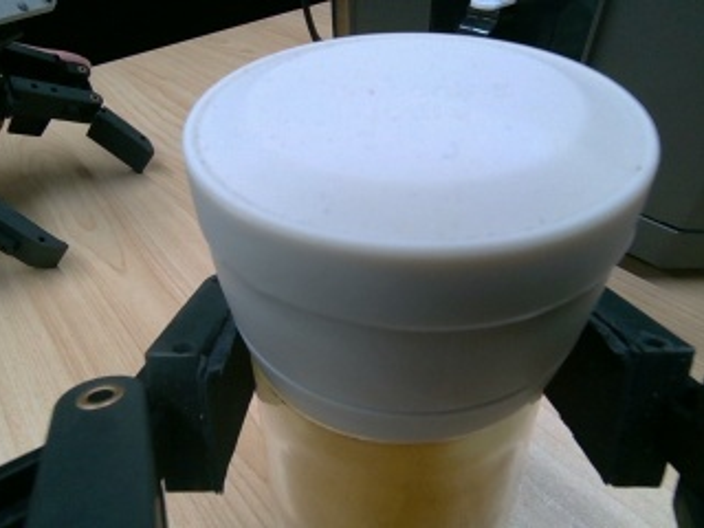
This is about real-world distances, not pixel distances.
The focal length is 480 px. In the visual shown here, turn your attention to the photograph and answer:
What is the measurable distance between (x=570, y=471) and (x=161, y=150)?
247 millimetres

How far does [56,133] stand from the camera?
0.941 feet

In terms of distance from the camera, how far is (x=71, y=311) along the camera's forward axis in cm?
18.2

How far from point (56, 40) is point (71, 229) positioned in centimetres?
29.9

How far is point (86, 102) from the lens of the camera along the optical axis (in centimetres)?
21.5

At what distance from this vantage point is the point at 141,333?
0.172 meters

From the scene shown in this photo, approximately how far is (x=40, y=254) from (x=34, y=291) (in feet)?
0.058

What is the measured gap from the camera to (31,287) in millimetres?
192

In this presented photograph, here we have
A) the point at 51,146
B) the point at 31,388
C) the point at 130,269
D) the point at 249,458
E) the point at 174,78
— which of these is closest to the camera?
the point at 249,458

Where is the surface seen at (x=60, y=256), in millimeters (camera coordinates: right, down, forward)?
(-116, -3, 190)

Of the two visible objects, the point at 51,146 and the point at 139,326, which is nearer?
the point at 139,326

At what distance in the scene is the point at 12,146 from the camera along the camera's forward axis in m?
0.275

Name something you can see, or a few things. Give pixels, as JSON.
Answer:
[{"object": "white lid", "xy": [423, 207]}]

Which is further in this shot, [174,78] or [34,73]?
[174,78]

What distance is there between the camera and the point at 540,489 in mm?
124

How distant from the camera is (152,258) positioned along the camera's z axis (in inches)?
8.00

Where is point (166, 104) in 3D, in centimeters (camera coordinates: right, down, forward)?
(-12.3, -10.6, 31.5)

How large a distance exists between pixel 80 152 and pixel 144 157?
6.1cm
